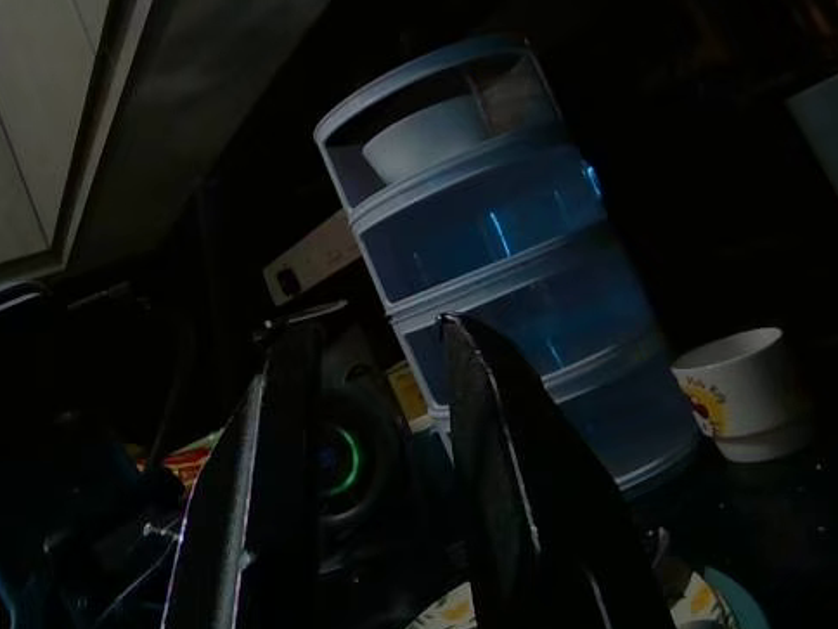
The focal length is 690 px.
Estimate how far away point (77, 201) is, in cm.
109.2
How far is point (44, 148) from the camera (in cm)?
108.1
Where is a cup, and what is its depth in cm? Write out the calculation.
Pixel: (740, 387)
Edge pixels: (723, 338), (765, 461)
Span in the image = sqrt((765 - 723)^2 + (461 - 338)^2) = 130 px
Physical span ≈ 9.8 cm
Distance = focal length * physical span / span in the image = 690 * 9.8 / 130 = 52.0 cm
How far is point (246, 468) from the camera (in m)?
0.072
